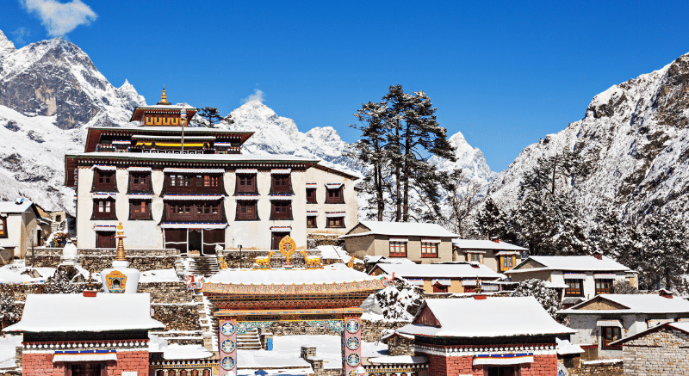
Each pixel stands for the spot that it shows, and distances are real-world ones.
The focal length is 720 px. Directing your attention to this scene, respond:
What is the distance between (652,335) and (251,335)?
58.1 feet

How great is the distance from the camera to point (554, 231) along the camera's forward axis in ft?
213

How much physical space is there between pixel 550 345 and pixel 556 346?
379 mm

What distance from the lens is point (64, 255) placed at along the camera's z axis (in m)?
42.6

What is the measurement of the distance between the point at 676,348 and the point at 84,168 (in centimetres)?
4055

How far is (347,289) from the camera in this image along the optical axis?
72.6ft

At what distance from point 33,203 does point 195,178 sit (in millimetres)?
15219

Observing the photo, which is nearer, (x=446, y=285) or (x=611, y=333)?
(x=611, y=333)

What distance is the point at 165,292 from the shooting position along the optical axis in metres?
38.7

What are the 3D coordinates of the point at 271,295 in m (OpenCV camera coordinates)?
(-2.21, 3.26, 21.84)

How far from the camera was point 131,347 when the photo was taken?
2036 cm

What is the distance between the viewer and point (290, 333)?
38522 mm

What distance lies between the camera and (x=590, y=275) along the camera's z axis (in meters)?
54.1

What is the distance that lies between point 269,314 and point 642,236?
161 ft

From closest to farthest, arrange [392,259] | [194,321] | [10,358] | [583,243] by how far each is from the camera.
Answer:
1. [10,358]
2. [194,321]
3. [392,259]
4. [583,243]

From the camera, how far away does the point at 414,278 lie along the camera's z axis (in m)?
47.7

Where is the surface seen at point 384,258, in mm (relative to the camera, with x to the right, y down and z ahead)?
(2875, 5129, 52962)

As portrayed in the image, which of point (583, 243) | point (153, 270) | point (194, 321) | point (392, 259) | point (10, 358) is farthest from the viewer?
point (583, 243)

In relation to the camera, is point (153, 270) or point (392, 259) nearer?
point (153, 270)

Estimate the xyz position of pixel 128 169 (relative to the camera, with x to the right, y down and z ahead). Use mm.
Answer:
(-16103, -1348, 53154)

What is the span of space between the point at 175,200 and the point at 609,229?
37.2 metres

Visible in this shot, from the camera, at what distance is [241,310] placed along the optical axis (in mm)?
21821
